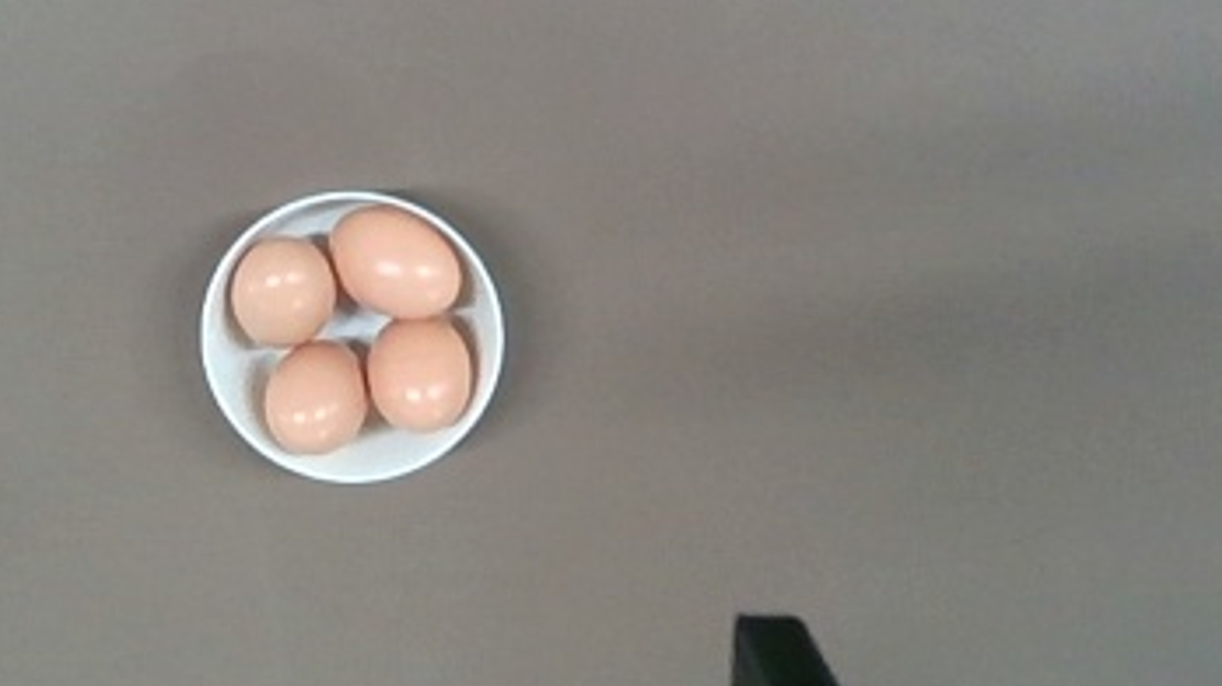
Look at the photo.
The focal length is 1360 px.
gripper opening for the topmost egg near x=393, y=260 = 1.9 inches
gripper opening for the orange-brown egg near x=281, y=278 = 1.6 inches
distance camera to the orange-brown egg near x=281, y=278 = 20.9 inches
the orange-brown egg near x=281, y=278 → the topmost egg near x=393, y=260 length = 1.7 inches
